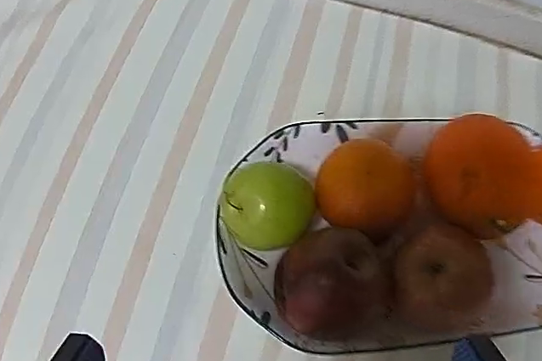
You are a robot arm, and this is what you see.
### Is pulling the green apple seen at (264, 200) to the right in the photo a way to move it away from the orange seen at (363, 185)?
No.

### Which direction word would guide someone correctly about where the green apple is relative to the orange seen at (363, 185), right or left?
Left.

